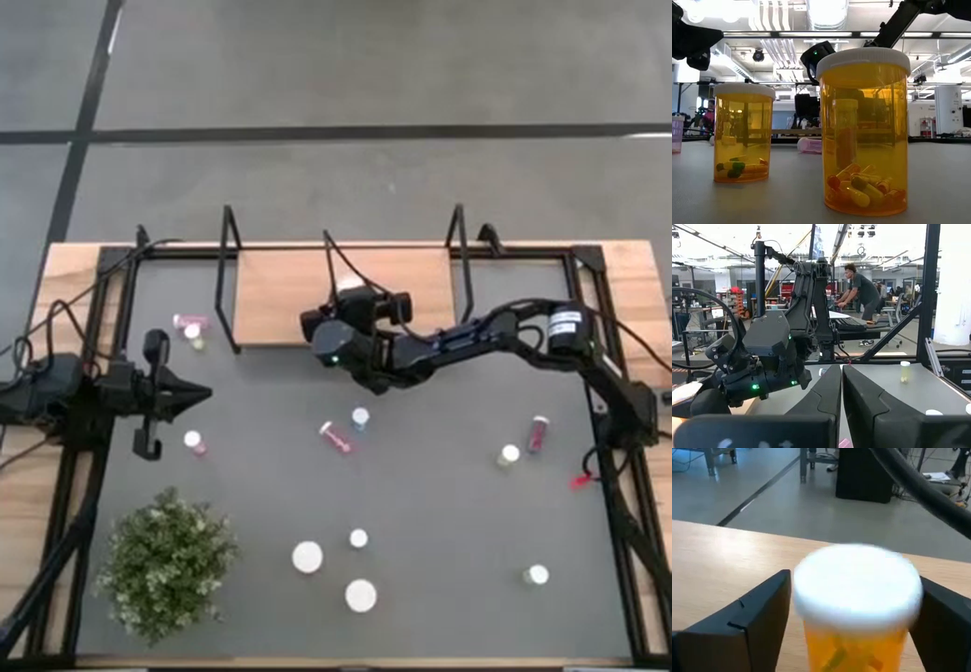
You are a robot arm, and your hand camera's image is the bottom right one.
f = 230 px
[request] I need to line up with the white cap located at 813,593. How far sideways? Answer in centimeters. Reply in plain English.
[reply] The lateral offset of the white cap located at 813,593 from the gripper fingertips is 1.4 centimeters to the left.
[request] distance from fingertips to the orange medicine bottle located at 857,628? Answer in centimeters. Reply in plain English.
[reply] The distance from the fingertips to the orange medicine bottle located at 857,628 is 4.6 centimeters.
